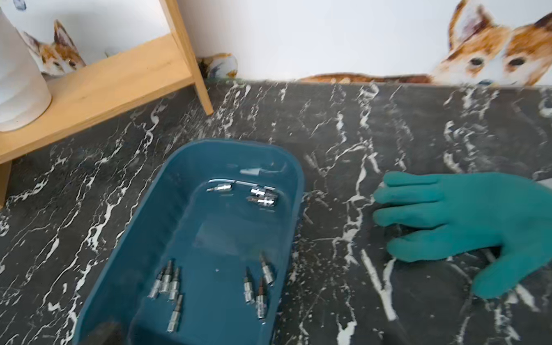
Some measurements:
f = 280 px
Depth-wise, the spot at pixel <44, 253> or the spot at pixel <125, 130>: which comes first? The spot at pixel <44, 253>
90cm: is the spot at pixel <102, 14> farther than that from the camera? No
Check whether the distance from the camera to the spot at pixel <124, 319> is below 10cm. No
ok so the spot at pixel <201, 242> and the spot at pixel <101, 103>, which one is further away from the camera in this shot The spot at pixel <101, 103>
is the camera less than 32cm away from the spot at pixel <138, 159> No
